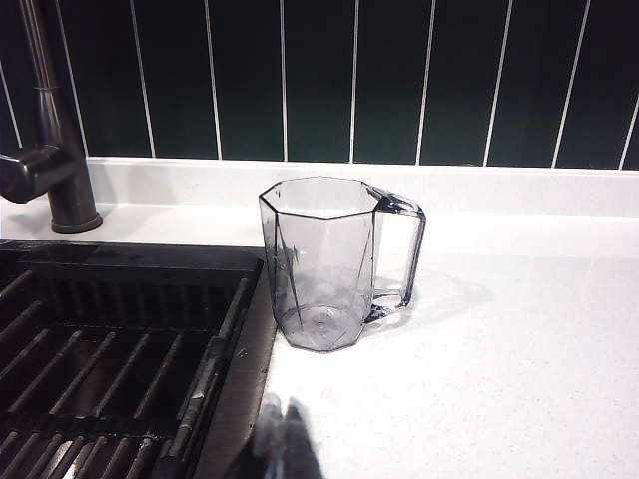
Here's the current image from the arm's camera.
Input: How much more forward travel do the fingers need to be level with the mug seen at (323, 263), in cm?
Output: 16.1 centimetres
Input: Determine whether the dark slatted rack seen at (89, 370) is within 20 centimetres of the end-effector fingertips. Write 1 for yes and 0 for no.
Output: 0
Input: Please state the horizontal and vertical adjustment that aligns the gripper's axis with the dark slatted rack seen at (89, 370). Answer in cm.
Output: 19.3 centimetres left; 21.2 centimetres down
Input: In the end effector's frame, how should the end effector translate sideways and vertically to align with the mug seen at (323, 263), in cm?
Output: 0.5 centimetres right; 7.3 centimetres down
